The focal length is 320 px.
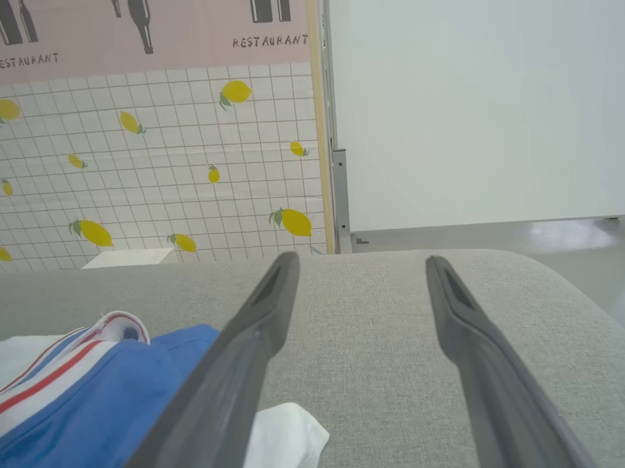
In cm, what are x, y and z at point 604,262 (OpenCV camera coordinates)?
(96.8, 9.7, 94.8)

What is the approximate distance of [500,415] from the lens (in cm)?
5.7

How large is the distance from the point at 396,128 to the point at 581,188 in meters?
0.705

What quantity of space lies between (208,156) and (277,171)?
184 mm

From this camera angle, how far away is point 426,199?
1.082 meters

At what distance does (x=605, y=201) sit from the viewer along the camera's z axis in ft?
3.391

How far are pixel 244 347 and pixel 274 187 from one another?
850 mm

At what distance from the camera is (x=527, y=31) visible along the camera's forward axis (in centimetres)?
84.2

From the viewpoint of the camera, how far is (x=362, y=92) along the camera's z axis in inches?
37.54

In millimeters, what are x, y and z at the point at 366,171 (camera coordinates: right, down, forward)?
(183, -207, 1057)

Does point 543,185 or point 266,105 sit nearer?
point 266,105

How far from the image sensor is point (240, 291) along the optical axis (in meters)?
0.377

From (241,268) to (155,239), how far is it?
26.72 inches

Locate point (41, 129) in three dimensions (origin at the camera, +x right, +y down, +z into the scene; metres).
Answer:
(-0.694, -0.271, 0.884)

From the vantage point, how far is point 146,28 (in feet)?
2.504

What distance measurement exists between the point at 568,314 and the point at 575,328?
0.079 feet

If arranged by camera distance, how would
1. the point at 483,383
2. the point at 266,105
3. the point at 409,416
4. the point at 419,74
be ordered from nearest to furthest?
1. the point at 483,383
2. the point at 409,416
3. the point at 266,105
4. the point at 419,74

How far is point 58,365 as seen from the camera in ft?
0.646

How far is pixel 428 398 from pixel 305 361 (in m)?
0.101

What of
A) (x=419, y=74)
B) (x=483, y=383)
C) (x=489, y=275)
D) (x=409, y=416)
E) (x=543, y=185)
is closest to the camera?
(x=483, y=383)

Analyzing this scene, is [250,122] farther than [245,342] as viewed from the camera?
Yes

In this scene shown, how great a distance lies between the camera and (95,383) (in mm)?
188
